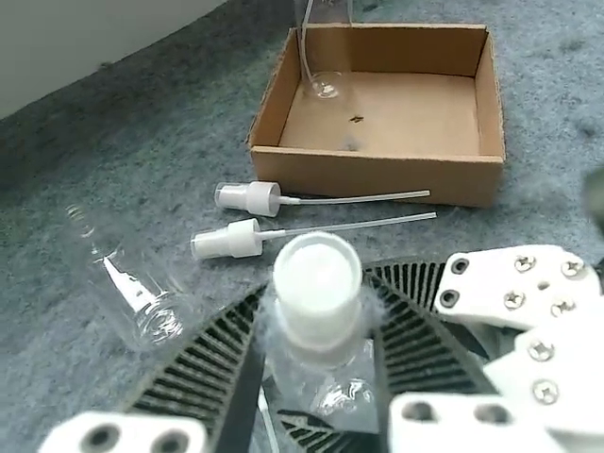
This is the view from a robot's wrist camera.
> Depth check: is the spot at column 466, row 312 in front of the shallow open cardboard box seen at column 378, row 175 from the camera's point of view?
yes
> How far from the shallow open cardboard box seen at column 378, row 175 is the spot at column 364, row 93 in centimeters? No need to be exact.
10
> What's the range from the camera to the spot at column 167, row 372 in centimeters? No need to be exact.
9
